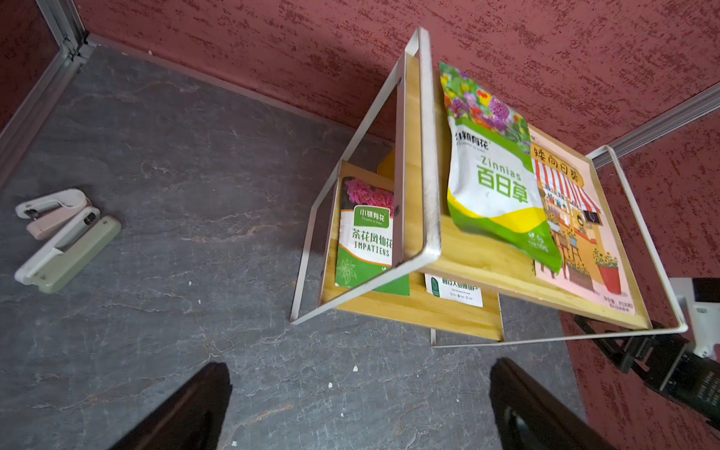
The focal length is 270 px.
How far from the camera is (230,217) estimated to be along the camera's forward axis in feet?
1.511

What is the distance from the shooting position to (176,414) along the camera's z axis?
0.232ft

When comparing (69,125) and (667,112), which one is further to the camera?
(667,112)

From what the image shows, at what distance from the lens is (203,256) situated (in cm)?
42.1

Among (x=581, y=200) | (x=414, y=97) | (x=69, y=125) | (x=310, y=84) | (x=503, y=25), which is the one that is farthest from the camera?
(x=310, y=84)

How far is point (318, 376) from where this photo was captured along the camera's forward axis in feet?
1.429

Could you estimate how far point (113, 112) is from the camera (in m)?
0.440

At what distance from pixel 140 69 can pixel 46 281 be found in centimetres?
36.4

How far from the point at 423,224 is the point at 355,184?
23.3 centimetres

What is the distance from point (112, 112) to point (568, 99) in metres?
0.888

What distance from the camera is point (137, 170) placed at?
426mm

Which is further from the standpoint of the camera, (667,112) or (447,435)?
(667,112)

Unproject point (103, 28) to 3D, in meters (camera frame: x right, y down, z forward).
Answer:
(-0.467, -0.334, 0.486)

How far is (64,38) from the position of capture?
1.503ft

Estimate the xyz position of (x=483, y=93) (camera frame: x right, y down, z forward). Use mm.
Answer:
(122, -123, 269)

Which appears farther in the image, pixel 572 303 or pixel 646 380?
pixel 646 380

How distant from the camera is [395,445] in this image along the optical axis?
1.477 feet

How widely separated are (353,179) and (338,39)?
28.3 cm

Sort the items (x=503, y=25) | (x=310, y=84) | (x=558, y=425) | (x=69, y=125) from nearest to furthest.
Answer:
(x=558, y=425) < (x=69, y=125) < (x=503, y=25) < (x=310, y=84)

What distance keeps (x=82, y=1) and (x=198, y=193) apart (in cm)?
35.9

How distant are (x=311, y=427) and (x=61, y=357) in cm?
32.2

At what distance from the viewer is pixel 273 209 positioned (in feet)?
1.633

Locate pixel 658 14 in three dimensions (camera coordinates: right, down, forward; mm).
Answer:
(496, -327, 447)
